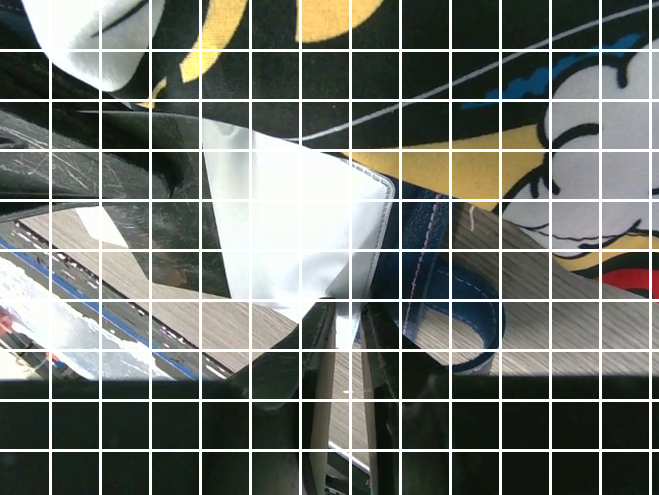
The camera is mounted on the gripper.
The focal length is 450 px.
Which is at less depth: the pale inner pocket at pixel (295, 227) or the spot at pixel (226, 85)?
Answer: The spot at pixel (226, 85).
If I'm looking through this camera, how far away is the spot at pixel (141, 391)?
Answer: 34 mm.
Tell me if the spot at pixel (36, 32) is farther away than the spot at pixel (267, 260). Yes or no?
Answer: No.
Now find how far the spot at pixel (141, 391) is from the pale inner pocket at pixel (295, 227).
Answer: 100 mm.
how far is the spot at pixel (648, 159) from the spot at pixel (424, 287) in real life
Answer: 67 mm.
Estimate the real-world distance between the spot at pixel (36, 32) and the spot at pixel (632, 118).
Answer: 82 mm.
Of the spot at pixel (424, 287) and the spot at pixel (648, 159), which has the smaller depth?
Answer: The spot at pixel (648, 159).
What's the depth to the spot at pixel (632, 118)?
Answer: 64 mm.
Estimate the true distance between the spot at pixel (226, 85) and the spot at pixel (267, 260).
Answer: 86 mm.
